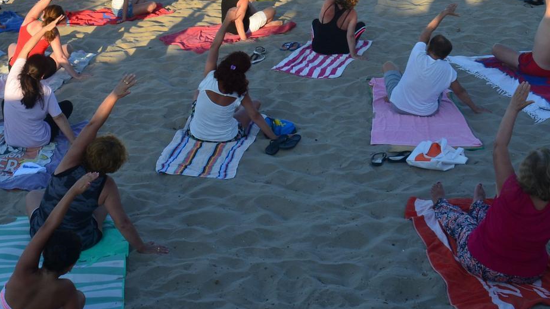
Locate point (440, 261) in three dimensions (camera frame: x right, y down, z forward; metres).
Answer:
(1.15, 0.74, 4.34)

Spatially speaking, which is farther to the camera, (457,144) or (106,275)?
(457,144)

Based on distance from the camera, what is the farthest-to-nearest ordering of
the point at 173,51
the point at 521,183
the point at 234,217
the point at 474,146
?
the point at 173,51
the point at 474,146
the point at 234,217
the point at 521,183

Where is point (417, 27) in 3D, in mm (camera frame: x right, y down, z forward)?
(2021, -1810, 8796)

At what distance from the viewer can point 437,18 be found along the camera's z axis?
6540mm

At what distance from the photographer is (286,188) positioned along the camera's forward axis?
213 inches

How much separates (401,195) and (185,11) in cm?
596

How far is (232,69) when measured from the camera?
562cm

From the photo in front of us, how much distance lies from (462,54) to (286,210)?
157 inches

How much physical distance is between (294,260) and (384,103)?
2800 millimetres

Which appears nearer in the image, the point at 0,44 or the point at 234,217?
the point at 234,217

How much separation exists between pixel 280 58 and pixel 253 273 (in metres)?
4.22

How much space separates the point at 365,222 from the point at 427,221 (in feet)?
1.53

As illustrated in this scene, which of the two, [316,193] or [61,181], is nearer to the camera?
[61,181]

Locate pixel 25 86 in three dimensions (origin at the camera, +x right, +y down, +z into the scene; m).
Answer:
(-2.26, -0.62, 5.61)

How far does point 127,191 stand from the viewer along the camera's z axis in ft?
17.7

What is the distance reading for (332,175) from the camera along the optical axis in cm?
554

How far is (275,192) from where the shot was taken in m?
5.30

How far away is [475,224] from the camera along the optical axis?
4393 mm

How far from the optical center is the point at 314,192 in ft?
17.4

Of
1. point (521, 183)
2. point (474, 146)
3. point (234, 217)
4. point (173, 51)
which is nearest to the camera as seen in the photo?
point (521, 183)

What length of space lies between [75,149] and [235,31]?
497cm

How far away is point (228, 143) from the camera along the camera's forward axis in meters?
6.07
